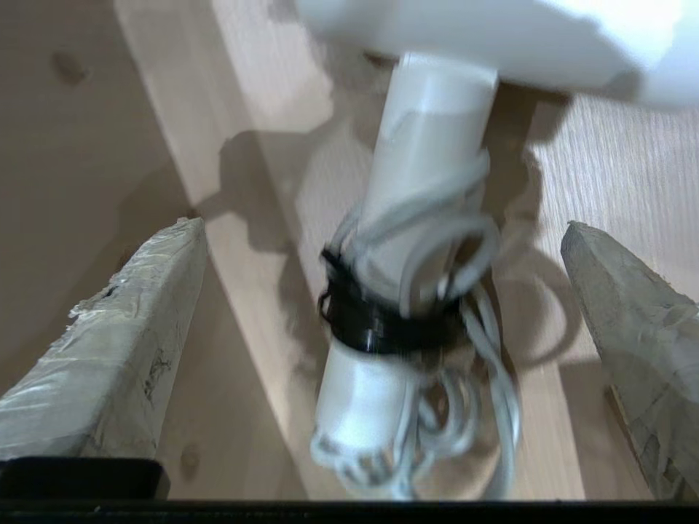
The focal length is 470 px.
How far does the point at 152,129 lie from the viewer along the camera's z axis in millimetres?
211

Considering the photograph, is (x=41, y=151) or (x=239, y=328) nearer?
(x=41, y=151)

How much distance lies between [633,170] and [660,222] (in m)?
0.025

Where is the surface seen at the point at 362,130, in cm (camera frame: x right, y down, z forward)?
(0.5, -5.9, 20.8)

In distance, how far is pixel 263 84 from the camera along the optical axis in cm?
21.0

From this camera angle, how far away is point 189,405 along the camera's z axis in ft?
0.587

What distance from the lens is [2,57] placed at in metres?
0.140

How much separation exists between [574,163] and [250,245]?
0.500 ft

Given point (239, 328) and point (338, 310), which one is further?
point (239, 328)

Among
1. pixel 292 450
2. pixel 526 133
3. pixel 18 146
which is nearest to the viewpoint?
pixel 18 146

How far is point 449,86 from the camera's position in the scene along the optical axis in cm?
14.4

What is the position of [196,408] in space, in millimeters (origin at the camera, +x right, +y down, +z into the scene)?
(-60, 58, 183)

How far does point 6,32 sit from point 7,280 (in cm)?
7.8

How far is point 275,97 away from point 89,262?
10.7cm

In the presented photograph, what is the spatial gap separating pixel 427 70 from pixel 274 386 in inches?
7.19

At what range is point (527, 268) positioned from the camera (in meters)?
0.210

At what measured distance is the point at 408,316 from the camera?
163 millimetres

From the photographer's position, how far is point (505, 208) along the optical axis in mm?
202

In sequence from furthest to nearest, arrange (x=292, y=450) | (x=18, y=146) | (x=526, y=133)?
1. (x=292, y=450)
2. (x=526, y=133)
3. (x=18, y=146)

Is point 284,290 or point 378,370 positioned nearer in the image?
point 378,370

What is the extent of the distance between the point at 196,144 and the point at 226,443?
5.43 inches

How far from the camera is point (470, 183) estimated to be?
6.10 inches

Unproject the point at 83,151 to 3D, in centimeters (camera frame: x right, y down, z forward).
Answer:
(-9.4, -3.9, 16.3)
